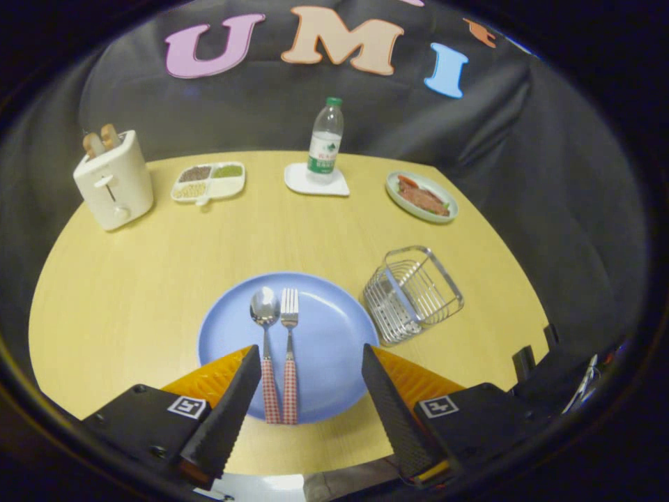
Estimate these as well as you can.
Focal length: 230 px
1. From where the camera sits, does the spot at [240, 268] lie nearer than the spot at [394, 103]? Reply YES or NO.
YES
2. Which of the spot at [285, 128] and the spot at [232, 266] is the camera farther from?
spot at [285, 128]
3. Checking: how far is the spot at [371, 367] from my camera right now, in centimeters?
12.3
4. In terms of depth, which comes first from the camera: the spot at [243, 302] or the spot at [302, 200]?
spot at [243, 302]
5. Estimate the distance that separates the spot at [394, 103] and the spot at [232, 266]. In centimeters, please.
72.4
